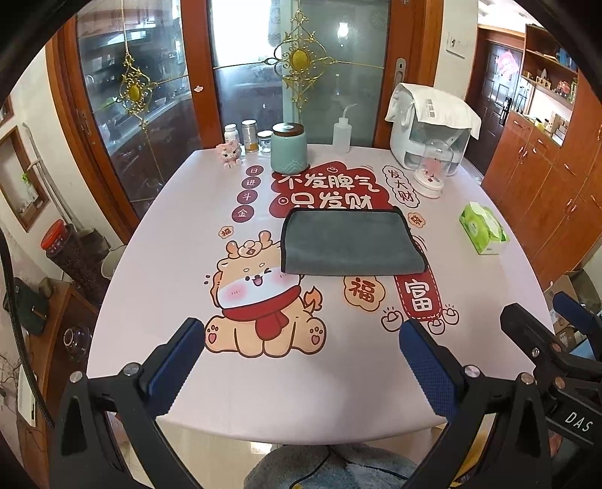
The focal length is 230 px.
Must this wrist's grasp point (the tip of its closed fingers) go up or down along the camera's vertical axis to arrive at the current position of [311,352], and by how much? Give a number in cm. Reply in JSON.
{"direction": "down", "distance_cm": 12.1}

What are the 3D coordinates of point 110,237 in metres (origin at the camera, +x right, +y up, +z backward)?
(-1.276, 0.120, -1.173)

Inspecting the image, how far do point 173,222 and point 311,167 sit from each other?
1.447 ft

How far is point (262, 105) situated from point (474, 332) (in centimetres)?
93.2

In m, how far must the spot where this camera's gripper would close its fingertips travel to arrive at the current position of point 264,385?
0.25

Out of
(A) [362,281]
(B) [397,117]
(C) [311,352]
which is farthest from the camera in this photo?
(B) [397,117]

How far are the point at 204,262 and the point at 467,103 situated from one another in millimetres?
3631

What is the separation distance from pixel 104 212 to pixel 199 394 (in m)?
1.32

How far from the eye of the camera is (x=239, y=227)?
52.3 centimetres

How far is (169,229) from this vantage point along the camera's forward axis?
523 mm

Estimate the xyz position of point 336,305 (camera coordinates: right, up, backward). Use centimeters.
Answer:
(6.5, -9.0, -40.1)

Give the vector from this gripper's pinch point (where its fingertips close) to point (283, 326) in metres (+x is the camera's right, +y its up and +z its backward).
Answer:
(-0.026, -0.086, -0.247)

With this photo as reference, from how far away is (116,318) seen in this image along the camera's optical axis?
0.36 metres

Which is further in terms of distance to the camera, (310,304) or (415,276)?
(415,276)

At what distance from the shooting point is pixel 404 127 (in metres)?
0.60

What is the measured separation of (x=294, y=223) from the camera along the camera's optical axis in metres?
0.52

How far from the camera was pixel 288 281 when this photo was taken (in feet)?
1.42

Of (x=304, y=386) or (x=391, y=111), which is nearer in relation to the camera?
(x=304, y=386)

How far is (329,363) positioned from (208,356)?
200mm

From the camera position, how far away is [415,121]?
558 mm

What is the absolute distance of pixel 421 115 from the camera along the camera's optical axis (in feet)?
1.69

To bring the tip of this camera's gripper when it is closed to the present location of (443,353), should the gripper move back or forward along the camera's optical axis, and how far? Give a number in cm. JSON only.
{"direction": "back", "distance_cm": 5.5}

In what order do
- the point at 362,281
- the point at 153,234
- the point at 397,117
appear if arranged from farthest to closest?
the point at 397,117
the point at 153,234
the point at 362,281

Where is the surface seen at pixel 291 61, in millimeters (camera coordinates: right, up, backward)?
(-25, 648, -573)

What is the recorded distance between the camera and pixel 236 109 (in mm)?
720

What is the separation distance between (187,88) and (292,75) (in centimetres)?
41.8

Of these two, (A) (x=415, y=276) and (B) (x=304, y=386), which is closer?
(B) (x=304, y=386)
